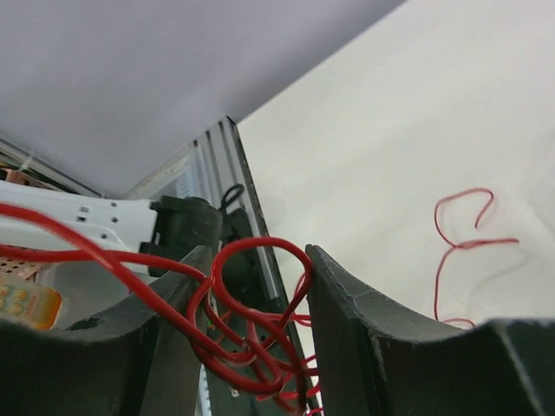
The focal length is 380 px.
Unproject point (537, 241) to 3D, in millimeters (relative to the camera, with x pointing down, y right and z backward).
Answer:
(28, 218, -322)

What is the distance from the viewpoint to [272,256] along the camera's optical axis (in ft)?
1.53

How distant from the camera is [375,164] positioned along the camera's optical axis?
446mm

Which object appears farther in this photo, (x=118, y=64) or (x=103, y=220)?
(x=118, y=64)

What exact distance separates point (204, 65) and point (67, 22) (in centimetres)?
19.5

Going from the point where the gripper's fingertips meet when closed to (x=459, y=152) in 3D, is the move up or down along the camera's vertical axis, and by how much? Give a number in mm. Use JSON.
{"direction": "up", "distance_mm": 74}

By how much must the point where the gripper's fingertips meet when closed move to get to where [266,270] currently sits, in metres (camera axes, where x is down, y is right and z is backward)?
(0.059, -0.005, -0.306)

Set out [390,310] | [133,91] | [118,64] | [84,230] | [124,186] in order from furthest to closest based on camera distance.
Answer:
1. [124,186]
2. [133,91]
3. [118,64]
4. [84,230]
5. [390,310]

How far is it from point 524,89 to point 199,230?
359 mm

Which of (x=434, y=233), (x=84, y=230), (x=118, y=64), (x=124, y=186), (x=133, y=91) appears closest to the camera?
(x=84, y=230)

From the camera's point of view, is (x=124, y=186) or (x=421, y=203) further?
(x=124, y=186)

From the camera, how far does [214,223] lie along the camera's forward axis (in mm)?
385

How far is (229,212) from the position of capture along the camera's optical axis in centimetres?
53.4

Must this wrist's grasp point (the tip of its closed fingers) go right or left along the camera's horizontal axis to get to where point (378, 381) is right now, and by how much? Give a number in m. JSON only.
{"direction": "right", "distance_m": 0.023}

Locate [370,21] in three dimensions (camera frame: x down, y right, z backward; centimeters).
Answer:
(-29.7, 14.8, -60.1)

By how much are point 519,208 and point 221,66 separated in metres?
0.46

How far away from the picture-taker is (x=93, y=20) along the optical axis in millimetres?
498

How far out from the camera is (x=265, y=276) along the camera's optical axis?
45.1cm

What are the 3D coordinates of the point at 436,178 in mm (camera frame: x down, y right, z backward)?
(-30, 165, -397)

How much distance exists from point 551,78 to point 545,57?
2.9cm

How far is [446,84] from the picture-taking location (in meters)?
0.44

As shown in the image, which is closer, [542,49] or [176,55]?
[542,49]

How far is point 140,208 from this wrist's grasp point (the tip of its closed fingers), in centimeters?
24.6

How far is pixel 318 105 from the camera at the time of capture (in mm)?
545

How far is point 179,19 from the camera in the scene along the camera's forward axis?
0.53 meters

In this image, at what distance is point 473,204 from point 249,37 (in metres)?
0.40

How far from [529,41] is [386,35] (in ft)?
0.59
